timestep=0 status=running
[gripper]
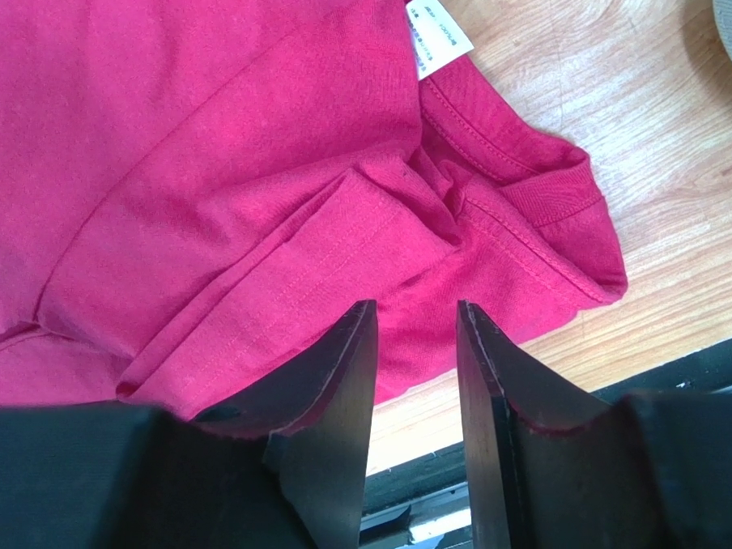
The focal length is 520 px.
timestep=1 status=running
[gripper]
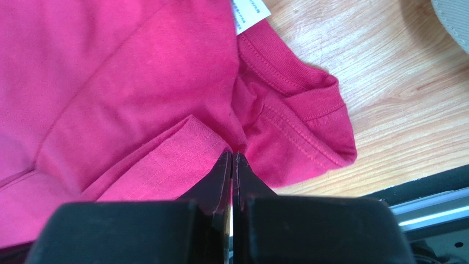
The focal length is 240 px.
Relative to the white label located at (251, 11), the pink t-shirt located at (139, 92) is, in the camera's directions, 8.0 cm to the left, 4.3 cm down and 3.5 cm forward.
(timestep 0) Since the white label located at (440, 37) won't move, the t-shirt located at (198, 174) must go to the right in the image to meet it.
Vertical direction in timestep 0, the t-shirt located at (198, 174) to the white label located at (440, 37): up.
